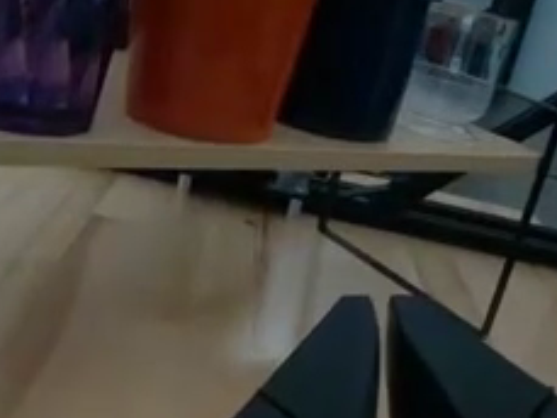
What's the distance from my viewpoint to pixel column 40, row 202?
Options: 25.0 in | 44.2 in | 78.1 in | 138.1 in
25.0 in
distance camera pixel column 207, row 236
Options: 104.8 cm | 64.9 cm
64.9 cm
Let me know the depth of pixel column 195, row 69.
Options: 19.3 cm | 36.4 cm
36.4 cm
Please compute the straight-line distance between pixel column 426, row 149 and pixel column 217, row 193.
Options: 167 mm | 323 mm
323 mm
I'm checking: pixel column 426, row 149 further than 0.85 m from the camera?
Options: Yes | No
No
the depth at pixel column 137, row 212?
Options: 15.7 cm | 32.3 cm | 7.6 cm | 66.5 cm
66.5 cm
